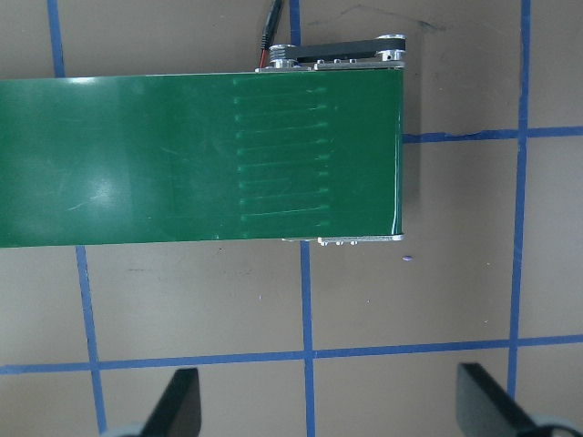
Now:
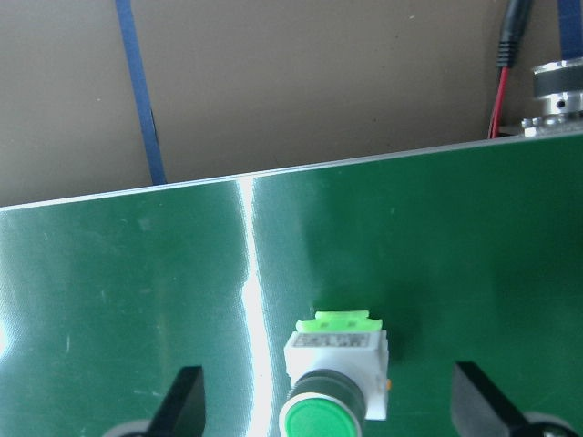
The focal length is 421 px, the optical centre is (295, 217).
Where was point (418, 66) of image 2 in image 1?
[224, 43]
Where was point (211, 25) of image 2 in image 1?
out of view
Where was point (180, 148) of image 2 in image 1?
[79, 70]
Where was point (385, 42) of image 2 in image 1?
[207, 27]
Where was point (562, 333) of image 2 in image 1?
[267, 163]
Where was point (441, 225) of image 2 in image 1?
[217, 109]
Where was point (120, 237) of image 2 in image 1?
[43, 104]
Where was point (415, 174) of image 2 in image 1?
[207, 84]
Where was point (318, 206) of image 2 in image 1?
[160, 95]
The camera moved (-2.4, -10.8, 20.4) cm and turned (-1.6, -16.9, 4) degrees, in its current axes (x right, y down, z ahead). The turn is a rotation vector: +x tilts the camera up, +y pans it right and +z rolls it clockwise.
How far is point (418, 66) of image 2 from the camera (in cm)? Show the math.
Match in image 1: (224, 43)
Lens distortion: small
Without the rotation = (224, 43) rotated by (1.6, 16.9, -4) degrees = (336, 32)
Disparity in x = 336 - 418 = -82 px
Pixels from centre = 336 - 295 = 41 px
Depth = (focal length * move right - pixels from centre * move ahead) / disparity = (421 * (-2.4) - 41 * 20.4) / (-82) = (-1010.4 - 836.4) / (-82) = -1846.8 / (-82) = 22.5 cm
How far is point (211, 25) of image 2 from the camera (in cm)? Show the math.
Match in image 1: out of view, so can't triangulate
Estimated depth ~ 25.0 cm
